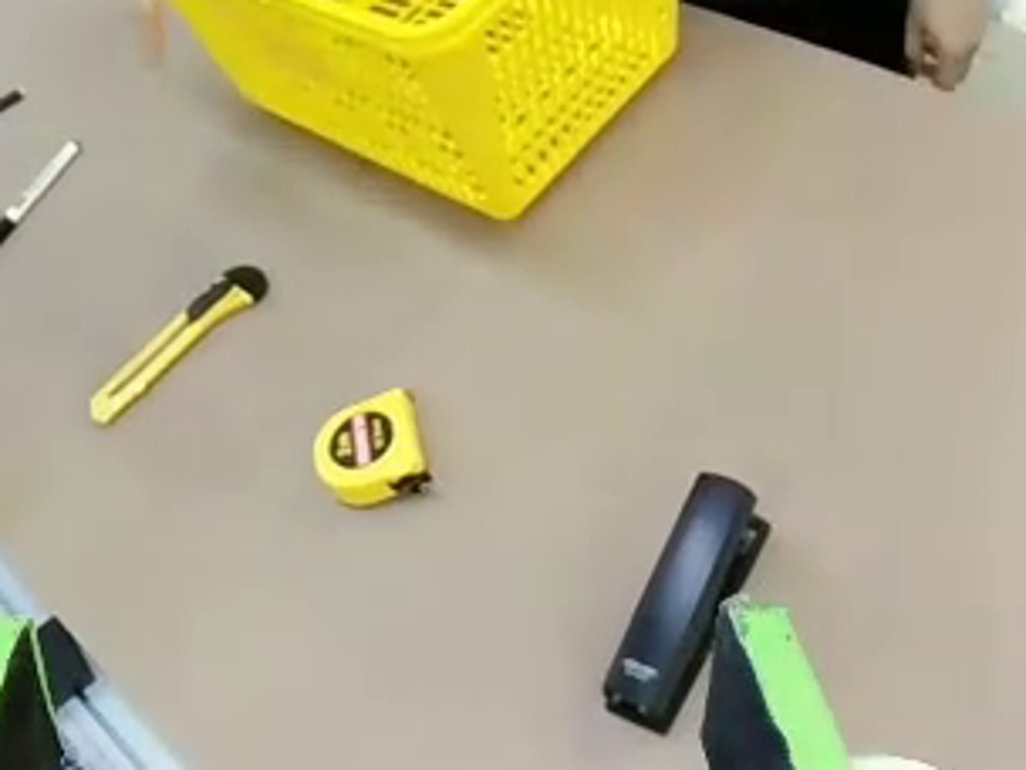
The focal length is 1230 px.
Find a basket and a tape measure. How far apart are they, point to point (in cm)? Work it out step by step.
Basket: pixel (484, 55), depth ≈ 64.1 cm
Tape measure: pixel (372, 460), depth ≈ 65.9 cm
Difference in the image plane ≈ 22.5 cm
Depth difference = 65.9 - 64.1 = 1.8 cm
Distance = √(difference in the image plane² + depth difference²) = √(22.5² + 1.8²) = 22.6 cm
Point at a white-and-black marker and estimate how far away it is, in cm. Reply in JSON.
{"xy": [59, 167], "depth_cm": 97.3}
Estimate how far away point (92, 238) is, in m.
0.900
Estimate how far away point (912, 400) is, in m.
0.592
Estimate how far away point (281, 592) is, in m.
0.646
